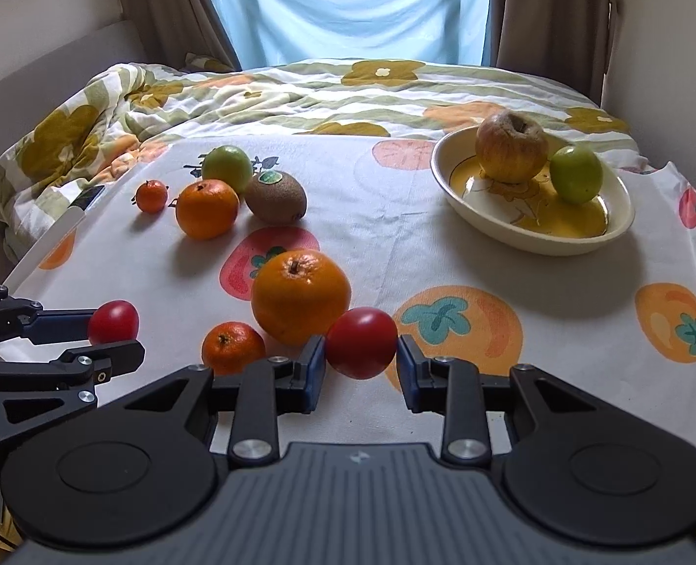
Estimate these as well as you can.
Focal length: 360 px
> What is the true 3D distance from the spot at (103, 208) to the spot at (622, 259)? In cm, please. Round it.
55 cm
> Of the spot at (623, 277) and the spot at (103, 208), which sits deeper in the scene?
the spot at (103, 208)
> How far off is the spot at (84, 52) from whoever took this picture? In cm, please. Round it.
97 cm
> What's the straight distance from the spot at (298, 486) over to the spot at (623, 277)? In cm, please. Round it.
30 cm
